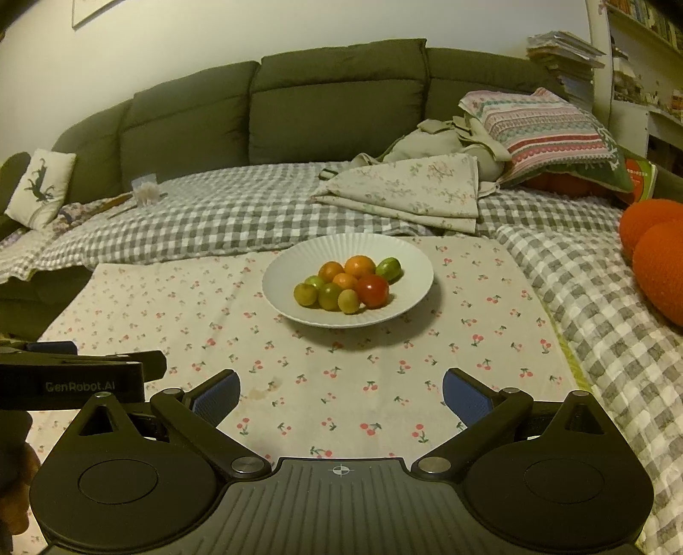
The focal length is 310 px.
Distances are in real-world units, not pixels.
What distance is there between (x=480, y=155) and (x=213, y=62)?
1.134m

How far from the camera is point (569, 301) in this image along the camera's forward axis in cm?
29.6

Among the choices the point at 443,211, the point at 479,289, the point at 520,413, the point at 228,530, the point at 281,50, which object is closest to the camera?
the point at 228,530

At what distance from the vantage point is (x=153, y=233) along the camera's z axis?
1.809 feet

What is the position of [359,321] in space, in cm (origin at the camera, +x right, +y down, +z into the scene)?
(1.7, 2.6, 32.2)

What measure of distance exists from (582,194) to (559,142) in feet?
0.505

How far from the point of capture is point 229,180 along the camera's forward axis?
2.690ft

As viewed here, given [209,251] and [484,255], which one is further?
[209,251]

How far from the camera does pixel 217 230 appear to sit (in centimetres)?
54.0

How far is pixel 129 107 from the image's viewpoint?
3.168ft

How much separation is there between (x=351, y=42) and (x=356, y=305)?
3.721 ft

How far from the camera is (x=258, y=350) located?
34.6 centimetres

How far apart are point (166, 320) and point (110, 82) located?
150.2cm

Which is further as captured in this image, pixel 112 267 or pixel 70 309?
pixel 112 267

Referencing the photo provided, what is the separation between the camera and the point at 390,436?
0.799 ft

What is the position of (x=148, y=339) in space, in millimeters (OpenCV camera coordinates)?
(-261, 59, 370)

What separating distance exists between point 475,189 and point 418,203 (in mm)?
124

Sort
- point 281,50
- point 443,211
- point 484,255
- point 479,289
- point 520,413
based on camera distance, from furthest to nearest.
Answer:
point 281,50 > point 443,211 > point 484,255 > point 479,289 > point 520,413

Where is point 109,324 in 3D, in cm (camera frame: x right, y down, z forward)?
(-36.4, 4.6, 40.2)

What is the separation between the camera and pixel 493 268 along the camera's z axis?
1.301 ft

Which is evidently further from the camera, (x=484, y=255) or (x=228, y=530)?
(x=484, y=255)

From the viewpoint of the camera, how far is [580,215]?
49.5 centimetres

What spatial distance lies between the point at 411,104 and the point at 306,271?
2.391 feet
